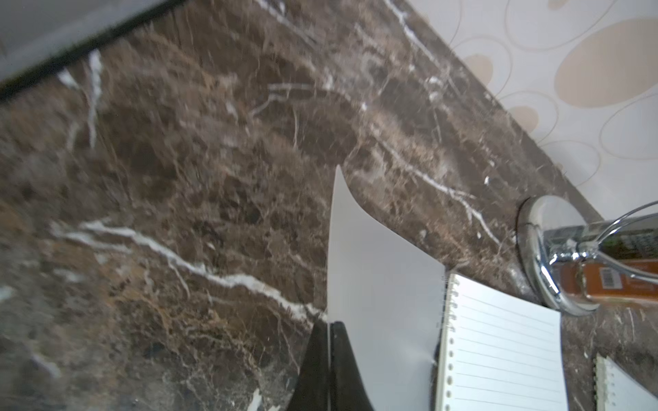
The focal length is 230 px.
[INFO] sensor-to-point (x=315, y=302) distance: 176 millimetres
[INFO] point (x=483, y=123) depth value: 324 millimetres
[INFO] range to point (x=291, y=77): 219 millimetres
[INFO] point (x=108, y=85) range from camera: 160 millimetres
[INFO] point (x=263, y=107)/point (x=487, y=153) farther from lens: point (x=487, y=153)
